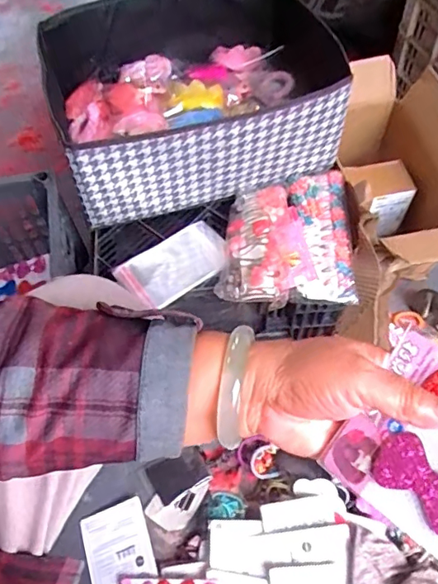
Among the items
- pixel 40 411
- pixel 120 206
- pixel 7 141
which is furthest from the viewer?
pixel 7 141

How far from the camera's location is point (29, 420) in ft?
0.959

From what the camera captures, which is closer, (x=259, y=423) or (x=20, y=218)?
(x=259, y=423)

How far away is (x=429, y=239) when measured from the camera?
2.447 ft

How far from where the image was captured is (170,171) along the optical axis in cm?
69.3

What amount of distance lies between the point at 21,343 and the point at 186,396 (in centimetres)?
10.4

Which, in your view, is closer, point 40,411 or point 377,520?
point 40,411

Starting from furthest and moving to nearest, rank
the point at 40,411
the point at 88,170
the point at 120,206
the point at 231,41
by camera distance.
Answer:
the point at 231,41 > the point at 120,206 > the point at 88,170 > the point at 40,411

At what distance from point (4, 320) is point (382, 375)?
22.5 centimetres

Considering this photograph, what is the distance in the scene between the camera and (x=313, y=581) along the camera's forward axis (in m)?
0.646

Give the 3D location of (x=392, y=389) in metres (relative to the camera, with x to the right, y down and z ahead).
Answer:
(0.091, 0.051, 0.265)

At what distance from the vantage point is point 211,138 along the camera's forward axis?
2.141ft

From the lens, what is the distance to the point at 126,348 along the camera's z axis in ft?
0.988

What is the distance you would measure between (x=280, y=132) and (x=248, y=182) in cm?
11.7

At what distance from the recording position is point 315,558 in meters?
0.655

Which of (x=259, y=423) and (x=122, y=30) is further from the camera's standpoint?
(x=122, y=30)

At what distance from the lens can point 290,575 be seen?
0.653 metres

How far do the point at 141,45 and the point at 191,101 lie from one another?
138 millimetres

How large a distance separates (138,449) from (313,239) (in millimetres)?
516

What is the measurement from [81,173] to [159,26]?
0.316m

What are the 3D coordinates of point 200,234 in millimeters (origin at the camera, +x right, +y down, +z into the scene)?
(-31, -94, 805)

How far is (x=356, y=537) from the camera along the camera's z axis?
646mm

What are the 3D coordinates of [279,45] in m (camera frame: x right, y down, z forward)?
(0.105, -0.430, 0.861)
